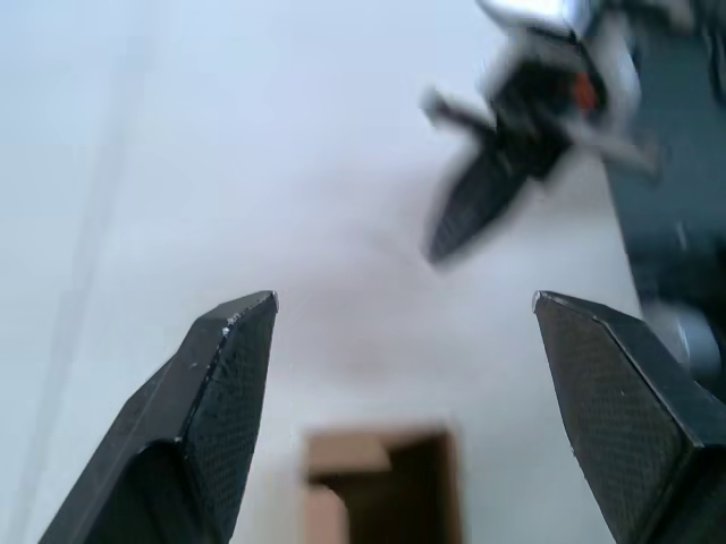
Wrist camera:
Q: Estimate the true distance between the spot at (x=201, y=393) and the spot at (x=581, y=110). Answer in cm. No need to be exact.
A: 20 cm
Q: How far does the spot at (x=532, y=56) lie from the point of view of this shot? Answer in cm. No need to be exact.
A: 19 cm
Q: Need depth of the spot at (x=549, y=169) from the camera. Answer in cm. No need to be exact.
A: 20 cm
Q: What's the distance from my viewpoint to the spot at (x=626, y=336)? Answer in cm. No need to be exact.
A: 7 cm
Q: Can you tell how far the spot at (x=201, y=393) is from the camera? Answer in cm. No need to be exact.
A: 6 cm
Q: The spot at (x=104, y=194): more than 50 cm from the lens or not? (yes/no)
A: no
